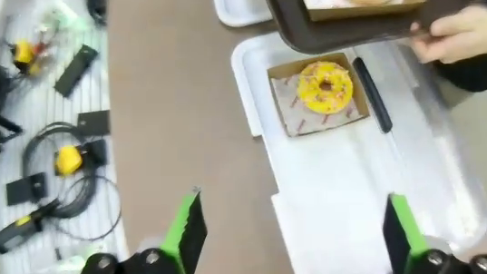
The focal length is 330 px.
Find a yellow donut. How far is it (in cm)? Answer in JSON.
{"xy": [326, 85], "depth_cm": 55.4}
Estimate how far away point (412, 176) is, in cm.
51.3
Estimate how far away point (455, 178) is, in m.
0.507
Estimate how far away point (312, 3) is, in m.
0.343
